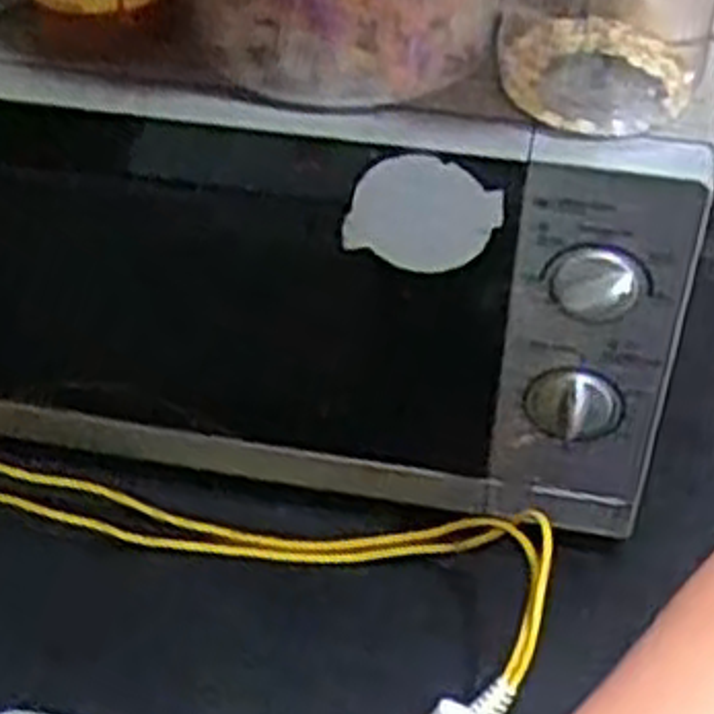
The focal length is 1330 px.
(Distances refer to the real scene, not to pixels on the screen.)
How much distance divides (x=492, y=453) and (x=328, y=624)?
0.408 feet

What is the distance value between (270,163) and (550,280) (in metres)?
0.139

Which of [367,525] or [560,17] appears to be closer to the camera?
[560,17]

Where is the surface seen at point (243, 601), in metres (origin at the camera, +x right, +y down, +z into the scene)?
(-0.059, 0.129, 0.696)

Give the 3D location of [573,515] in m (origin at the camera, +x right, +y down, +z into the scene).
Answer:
(0.116, 0.085, 0.715)

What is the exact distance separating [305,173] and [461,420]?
0.167 metres

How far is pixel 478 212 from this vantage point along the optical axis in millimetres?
596

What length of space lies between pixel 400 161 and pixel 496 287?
0.263 feet

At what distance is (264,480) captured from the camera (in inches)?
29.61

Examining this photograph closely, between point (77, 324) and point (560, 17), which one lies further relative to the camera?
point (77, 324)

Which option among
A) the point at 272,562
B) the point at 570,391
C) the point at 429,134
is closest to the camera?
the point at 429,134

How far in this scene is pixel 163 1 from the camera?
616 millimetres

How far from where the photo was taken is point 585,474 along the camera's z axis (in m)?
0.694

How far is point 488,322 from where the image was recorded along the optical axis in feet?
2.104

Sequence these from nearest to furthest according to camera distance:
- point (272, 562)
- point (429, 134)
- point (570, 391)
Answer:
point (429, 134)
point (570, 391)
point (272, 562)

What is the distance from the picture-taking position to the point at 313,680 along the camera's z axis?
26.40 inches

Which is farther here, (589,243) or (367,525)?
(367,525)

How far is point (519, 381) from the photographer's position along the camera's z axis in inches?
26.11

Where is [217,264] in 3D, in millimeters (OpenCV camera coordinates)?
(-69, -45, 653)

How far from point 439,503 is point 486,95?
228 millimetres

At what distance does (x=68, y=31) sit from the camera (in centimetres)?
62.8

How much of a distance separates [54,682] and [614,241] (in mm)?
333

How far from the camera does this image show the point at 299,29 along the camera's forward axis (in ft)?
1.902
